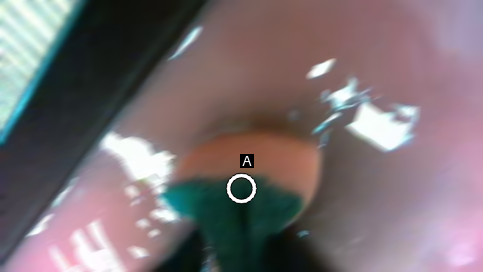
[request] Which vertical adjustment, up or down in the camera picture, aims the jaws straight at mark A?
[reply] up
